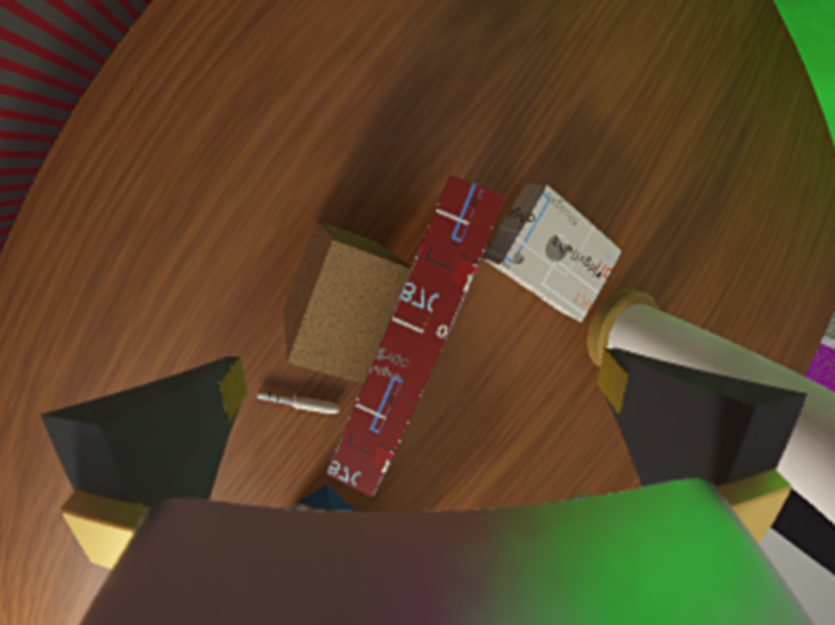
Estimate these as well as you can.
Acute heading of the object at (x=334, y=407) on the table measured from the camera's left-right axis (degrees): 18 degrees
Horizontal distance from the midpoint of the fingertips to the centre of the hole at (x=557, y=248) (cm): 18.0 cm
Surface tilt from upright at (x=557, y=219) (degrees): 90 degrees
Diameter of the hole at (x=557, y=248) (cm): 2.3 cm
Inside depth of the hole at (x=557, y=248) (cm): 1.2 cm
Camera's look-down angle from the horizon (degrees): 65 degrees
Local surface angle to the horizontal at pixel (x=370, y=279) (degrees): 0 degrees
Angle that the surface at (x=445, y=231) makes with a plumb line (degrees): 62 degrees
